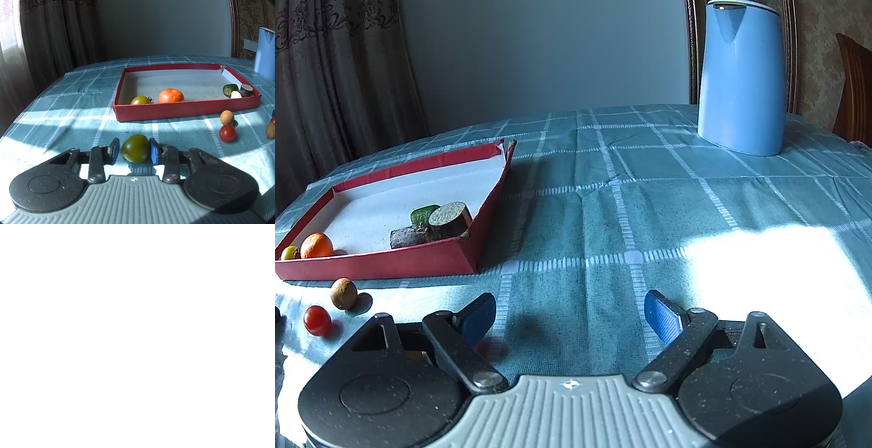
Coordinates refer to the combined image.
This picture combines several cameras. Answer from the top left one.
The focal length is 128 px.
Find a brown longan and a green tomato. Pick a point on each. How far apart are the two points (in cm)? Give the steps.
Brown longan: at (227, 117), depth ≈ 16.1 cm
Green tomato: at (136, 148), depth ≈ 12.6 cm
Gap in the image plane ≈ 14.5 cm
Depth gap = 16.1 − 12.6 = 3.5 cm
Straight-line distance = √(gap in the image plane² + depth gap²) = √(14.5² + 3.5²) = 14.9 cm
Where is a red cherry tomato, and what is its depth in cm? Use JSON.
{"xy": [227, 133], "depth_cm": 13.8}
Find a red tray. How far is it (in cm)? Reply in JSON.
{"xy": [180, 110], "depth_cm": 19.2}
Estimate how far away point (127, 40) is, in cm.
109.6
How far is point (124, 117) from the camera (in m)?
0.205
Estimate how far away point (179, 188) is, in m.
0.051
